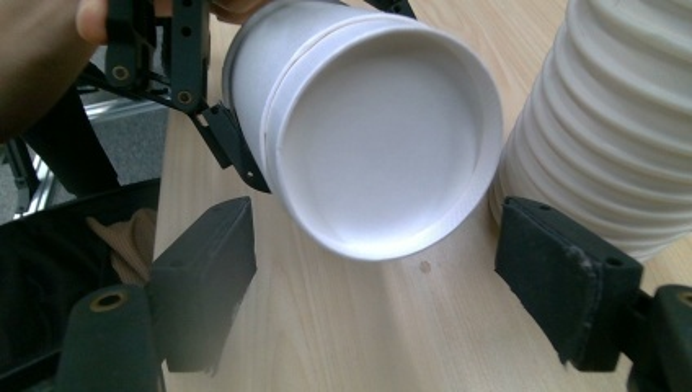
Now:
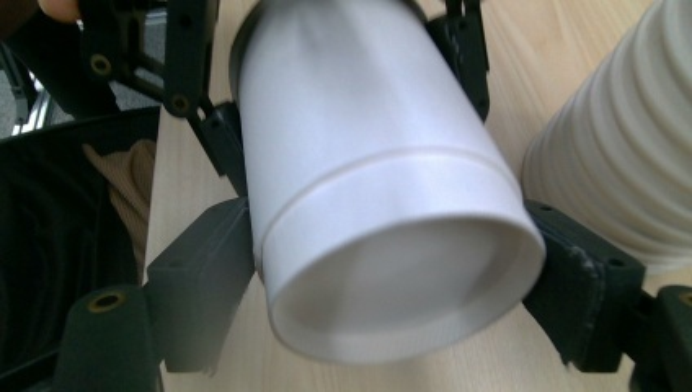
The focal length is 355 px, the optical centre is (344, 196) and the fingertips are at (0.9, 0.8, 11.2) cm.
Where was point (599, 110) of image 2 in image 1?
[543, 118]
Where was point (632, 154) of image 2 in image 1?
[577, 145]
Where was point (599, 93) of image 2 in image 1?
[539, 105]
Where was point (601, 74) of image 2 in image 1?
[537, 90]
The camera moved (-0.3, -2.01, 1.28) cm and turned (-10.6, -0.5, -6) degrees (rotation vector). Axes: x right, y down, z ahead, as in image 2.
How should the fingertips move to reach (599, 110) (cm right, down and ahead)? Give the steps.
In image 1: (543, 118)
Lens distortion: small
Without the rotation = (543, 118) rotated by (10.6, 0.5, 6) degrees = (569, 68)
Disparity in y = 68 − 110 = -42 px
Pixels from centre = 68 − 196 = -128 px
Depth = (focal length × move down − pixels from centre × move ahead) / disparity = (355 × (-2.01) − (-128) × 1.28) / (-42) = (-713.55 − (-163.84)) / (-42) = -549.71 / (-42) = 13.1 cm
Right of the camera = (x − centre x) × depth / focal length = (599 − 344) × 13.1 / 355 = 9.4 cm
Down from the camera = (y − centre y) × depth / focal length = (110 − 196) × 13.1 / 355 = -3.2 cm
From the fingertips = (right, down, depth) − fingertips = (9.4, -3.2, 13.1) − (0.9, 0.8, 11.2) = (8.5, -4.0, 1.9) cm
Between the fingers? no
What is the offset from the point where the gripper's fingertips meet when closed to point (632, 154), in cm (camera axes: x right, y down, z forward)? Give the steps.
In image 1: (577, 145)
Lens distortion: small
Without the rotation = (577, 145) rotated by (10.6, 0.5, 6) degrees = (598, 101)
Disparity in y = 101 − 154 = -53 px
Pixels from centre = 101 − 196 = -95 px
Depth = (focal length × move down − pixels from centre × move ahead) / disparity = (355 × (-2.01) − (-95) × 1.28) / (-53) = (-713.55 − (-121.6)) / (-53) = -591.95 / (-53) = 11.2 cm
Right of the camera = (x − centre x) × depth / focal length = (632 − 344) × 11.2 / 355 = 9.1 cm
Down from the camera = (y − centre y) × depth / focal length = (154 − 196) × 11.2 / 355 = -1.3 cm
From the fingertips = (right, down, depth) − fingertips = (9.1, -1.3, 11.2) − (0.9, 0.8, 11.2) = (8.2, -2.1, 0.0) cm
Between the fingers? no
